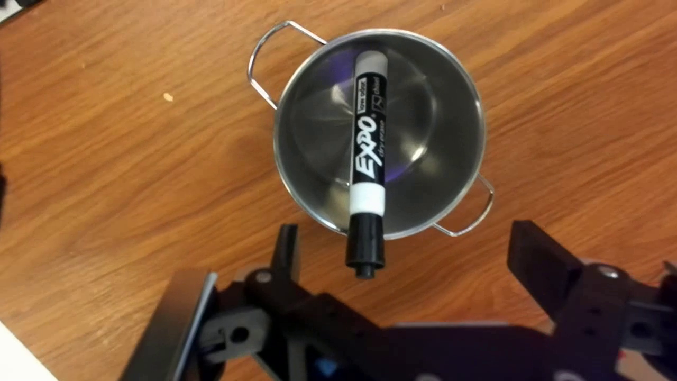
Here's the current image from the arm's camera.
estimated 3D distance, the surface at (98, 183) to the surface at (255, 225) (mm)	101
distance camera to the surface at (95, 219) (mm)	253
measured depth of the surface at (360, 132) (mm)	173
camera depth of the surface at (98, 183) (mm)	245
the surface at (325, 349) or the surface at (14, 162) nearer camera	surface at (325, 349)
3D distance between the surface at (95, 219) and the surface at (325, 349) (mm)	230
